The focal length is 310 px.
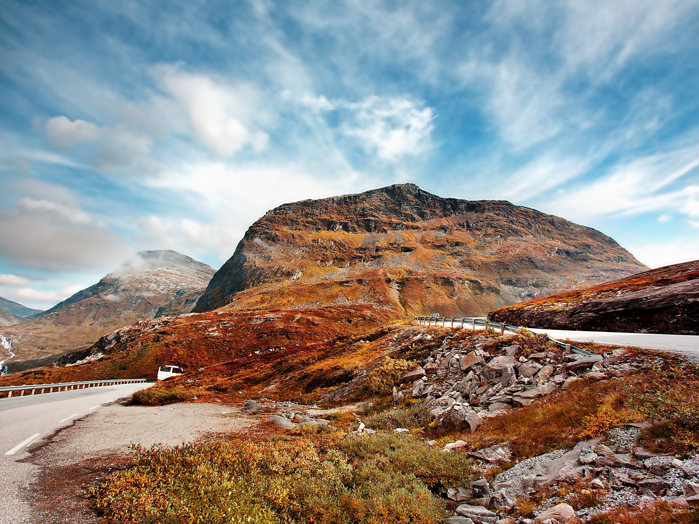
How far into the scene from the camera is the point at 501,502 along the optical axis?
6.79 metres

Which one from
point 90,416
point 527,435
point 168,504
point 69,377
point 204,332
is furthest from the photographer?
point 204,332

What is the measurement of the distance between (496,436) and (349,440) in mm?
5108

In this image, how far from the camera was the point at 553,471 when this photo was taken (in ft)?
23.6

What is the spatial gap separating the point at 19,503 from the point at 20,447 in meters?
5.44

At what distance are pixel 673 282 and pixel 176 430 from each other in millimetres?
37697

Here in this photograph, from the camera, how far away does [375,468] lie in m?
8.64

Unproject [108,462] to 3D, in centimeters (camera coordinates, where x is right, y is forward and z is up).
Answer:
(-645, 865, -543)

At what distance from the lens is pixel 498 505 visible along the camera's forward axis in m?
6.79

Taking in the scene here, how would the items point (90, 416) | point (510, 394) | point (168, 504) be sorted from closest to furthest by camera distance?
point (168, 504) < point (510, 394) < point (90, 416)

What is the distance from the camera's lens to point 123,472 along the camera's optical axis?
23.6ft

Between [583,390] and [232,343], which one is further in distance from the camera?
[232,343]

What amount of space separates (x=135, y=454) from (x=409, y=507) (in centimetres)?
779

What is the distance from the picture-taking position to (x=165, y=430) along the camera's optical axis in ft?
46.3

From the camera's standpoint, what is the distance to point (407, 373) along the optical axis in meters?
22.0

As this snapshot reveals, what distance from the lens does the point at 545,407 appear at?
33.3 feet

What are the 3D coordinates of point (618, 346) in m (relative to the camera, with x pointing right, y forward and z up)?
(10.91, 12.24, -3.49)

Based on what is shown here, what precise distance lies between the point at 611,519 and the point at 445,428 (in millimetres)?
8077

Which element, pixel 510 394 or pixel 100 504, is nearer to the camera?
pixel 100 504

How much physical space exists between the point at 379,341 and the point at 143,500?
32.2 meters

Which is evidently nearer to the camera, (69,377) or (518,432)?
(518,432)

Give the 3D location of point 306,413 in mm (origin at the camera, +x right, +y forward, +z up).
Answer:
(-2770, 20501, -9993)

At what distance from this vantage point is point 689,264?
34.8m
